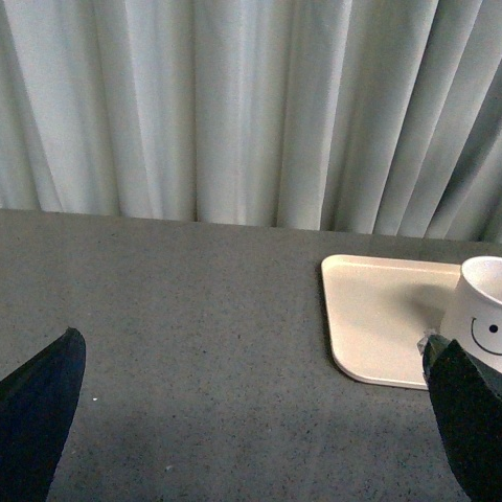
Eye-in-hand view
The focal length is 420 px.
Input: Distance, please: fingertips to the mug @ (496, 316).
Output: I'd put it at 34.9 centimetres.
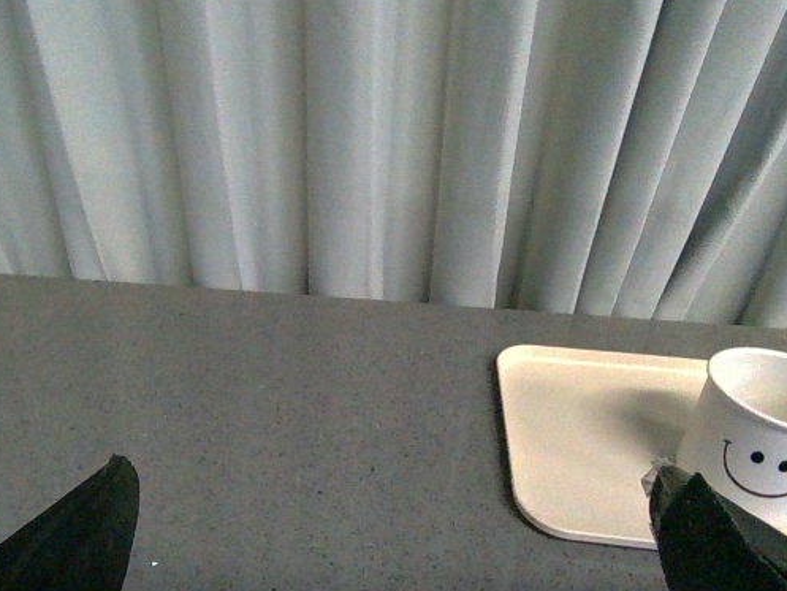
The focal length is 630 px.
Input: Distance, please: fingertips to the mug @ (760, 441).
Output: I'd put it at 35.0 centimetres.
